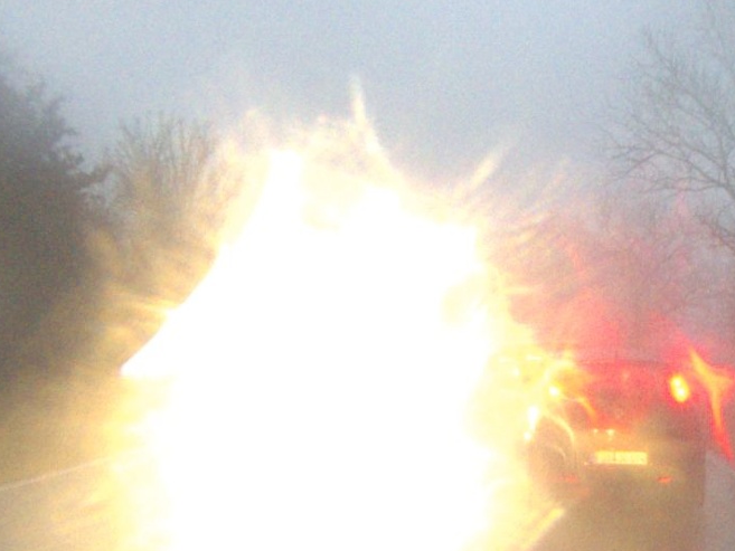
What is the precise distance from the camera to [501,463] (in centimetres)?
1577

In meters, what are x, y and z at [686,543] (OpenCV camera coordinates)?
(2.78, 2.24, 15.56)

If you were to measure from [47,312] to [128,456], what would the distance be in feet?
48.9

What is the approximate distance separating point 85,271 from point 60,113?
343cm

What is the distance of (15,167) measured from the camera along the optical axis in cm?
4093

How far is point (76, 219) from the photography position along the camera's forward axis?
4103 centimetres

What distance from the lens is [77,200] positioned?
4066 centimetres

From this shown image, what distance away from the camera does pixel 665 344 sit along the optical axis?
51.5 ft

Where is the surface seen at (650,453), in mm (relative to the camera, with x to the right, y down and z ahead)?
(2480, 1484, 15655)

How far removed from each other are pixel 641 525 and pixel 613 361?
4.66 feet

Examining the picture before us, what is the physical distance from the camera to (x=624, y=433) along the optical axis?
51.5ft

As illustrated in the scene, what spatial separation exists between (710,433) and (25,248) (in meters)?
24.7

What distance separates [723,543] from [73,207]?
90.0 feet

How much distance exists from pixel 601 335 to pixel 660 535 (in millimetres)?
1773

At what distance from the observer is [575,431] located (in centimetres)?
1586

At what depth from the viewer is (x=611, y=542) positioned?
1567 centimetres

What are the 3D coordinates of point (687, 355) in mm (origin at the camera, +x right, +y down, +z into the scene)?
(2811, 675, 15723)

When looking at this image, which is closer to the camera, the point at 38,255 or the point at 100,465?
the point at 100,465

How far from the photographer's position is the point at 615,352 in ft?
52.5
